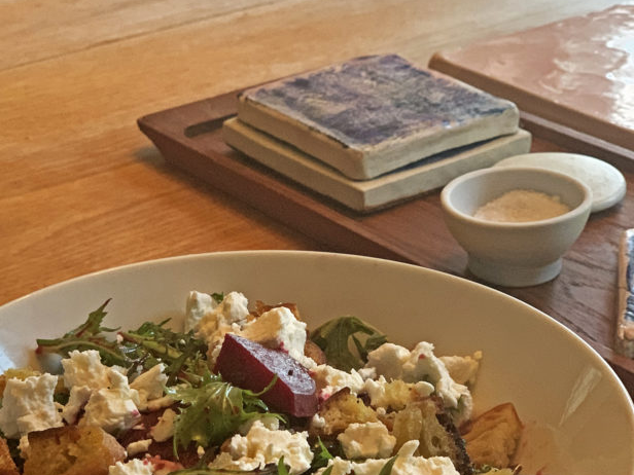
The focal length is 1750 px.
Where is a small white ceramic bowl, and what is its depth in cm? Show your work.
Location: (515, 238)
Endpoints: (446, 220), (584, 227)
Apparent size = √((584 - 446)² + (227 - 220)²) = 138 px
True size ≈ 5.5 cm
Distance = focal length · true size / apparent size = 1750 · 5.5 / 138 = 69.7 cm
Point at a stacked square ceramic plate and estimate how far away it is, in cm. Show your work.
Location: (373, 130)
Endpoints: (223, 128), (529, 134)
Apparent size = √((529 - 223)² + (134 - 128)²) = 306 px
True size ≈ 14.0 cm
Distance = focal length · true size / apparent size = 1750 · 14.0 / 306 = 80.1 cm
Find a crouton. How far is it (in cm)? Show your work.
Location: (70, 462)
Endpoints: (24, 472), (124, 448)
Apparent size = √((124 - 24)² + (472 - 448)²) = 103 px
True size ≈ 3.2 cm
Distance = focal length · true size / apparent size = 1750 · 3.2 / 103 = 54.4 cm
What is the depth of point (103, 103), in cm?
97.6
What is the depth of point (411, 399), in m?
0.580
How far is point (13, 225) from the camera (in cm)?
82.5
